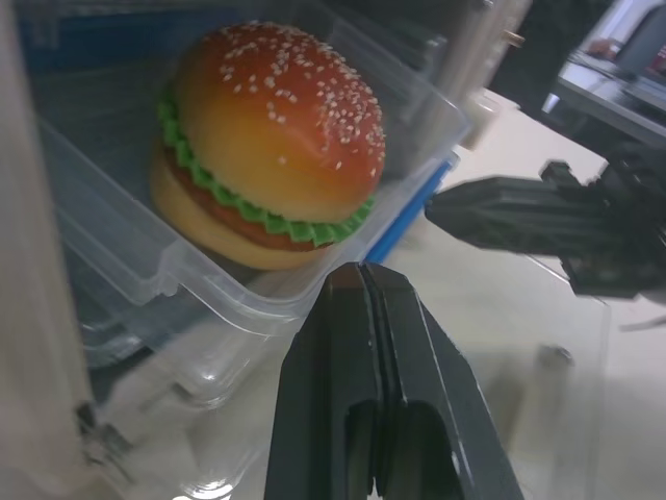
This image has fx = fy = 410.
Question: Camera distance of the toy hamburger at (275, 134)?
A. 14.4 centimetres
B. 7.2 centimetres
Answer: A. 14.4 centimetres

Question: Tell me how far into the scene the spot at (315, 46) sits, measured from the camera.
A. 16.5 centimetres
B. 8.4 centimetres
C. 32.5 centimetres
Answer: A. 16.5 centimetres

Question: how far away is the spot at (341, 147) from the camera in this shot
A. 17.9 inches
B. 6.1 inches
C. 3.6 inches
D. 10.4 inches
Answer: B. 6.1 inches

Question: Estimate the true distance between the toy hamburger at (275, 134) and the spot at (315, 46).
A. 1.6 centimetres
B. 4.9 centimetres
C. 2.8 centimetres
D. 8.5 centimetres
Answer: B. 4.9 centimetres

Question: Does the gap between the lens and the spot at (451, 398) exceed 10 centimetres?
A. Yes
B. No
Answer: B. No

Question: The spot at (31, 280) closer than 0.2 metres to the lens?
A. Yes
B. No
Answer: A. Yes

